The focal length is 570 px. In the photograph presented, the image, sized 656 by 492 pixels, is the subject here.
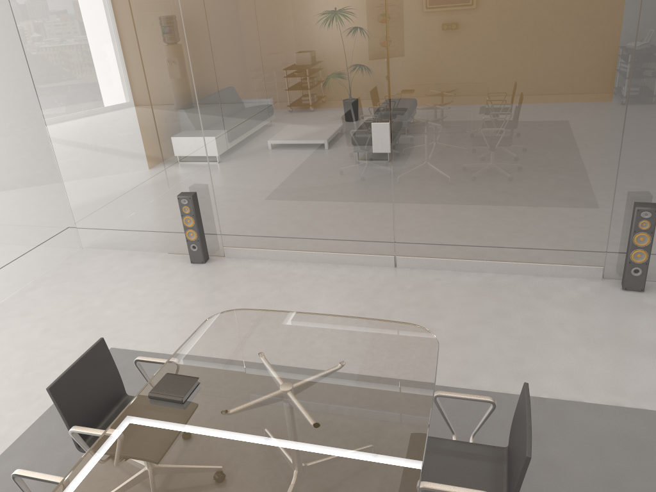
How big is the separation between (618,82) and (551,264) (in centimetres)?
150

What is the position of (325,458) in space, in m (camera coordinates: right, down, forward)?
(-0.01, 0.83, 2.23)

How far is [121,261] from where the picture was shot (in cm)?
576

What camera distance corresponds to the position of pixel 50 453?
11.1 feet

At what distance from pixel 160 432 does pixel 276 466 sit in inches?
22.3

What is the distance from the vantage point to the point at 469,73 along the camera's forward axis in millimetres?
4265

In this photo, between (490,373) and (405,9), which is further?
(405,9)

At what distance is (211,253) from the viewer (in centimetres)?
569

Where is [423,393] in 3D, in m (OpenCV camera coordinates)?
(0.42, 0.65, 2.52)

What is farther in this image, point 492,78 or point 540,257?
point 540,257

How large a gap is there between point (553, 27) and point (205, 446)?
355 cm

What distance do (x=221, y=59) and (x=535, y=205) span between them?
285 cm

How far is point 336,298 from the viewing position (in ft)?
15.6

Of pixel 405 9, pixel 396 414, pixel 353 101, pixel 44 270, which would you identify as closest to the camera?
pixel 396 414

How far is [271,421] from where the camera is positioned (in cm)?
244

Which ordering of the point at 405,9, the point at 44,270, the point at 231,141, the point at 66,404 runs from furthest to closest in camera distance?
the point at 44,270
the point at 231,141
the point at 405,9
the point at 66,404

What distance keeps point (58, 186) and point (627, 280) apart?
533cm

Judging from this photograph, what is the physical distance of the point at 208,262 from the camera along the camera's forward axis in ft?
18.3

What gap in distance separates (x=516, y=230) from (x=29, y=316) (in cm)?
420

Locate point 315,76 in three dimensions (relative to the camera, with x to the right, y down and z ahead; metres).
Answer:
(-0.10, -1.37, 4.60)

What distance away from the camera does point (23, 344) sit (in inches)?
177

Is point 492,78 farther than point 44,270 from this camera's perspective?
No

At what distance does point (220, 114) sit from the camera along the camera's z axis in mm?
4985
